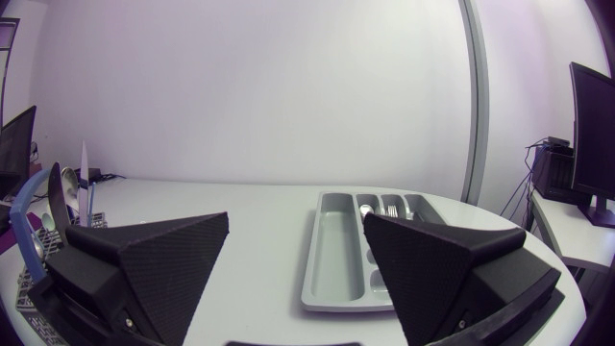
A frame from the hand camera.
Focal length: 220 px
Check the photo: how much farther is point [400, 61] than point [473, 165]? In m, please. Tell me briefly. 0.159 metres, approximately.
Check the photo: how much farther is point [480, 182] than point [352, 256]? In m, please. Tell me briefly. 0.160 metres, approximately.
Check the photo: how much farther is point [185, 50] than point [353, 210]? In m, please. Tell me briefly. 0.230 metres, approximately.
Say the depth of point [278, 25]. In m, please. Tell me briefly. I'd estimate 0.694 metres.
Find the real distance, not the image one, between point [400, 61] and point [185, 50]. In m, please. Tell me briefly. 0.849 metres or so.
